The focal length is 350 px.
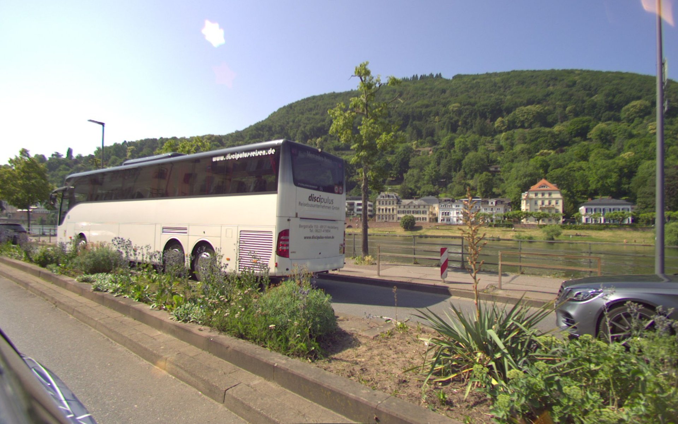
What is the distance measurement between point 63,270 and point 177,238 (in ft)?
9.63

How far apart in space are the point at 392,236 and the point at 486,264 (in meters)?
3.53

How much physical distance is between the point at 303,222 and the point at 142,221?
599cm

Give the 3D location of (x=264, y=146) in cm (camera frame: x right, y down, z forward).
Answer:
(-154, -138, 784)

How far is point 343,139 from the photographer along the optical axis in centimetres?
1238

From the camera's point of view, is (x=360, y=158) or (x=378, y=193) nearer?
(x=360, y=158)

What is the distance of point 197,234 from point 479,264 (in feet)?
28.7

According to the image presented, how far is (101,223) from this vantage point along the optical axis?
1217 cm

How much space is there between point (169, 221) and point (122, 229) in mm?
2667

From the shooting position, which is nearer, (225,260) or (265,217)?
(265,217)

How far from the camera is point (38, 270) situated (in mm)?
8182

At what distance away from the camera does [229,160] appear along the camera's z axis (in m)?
8.70

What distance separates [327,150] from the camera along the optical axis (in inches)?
330

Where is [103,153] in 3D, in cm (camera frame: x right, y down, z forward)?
(-1334, -320, 2039)

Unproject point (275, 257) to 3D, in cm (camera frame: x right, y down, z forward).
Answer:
(-124, 97, 750)

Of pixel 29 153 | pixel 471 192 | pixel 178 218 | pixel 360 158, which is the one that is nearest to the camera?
pixel 471 192

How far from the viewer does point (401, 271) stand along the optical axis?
11655mm

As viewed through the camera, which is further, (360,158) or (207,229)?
(360,158)

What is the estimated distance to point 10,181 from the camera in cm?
3140

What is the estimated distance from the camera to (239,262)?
808 centimetres

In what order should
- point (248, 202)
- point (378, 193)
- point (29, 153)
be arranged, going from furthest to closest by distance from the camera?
1. point (29, 153)
2. point (378, 193)
3. point (248, 202)

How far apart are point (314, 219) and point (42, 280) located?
19.8 ft

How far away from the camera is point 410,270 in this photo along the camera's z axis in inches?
466
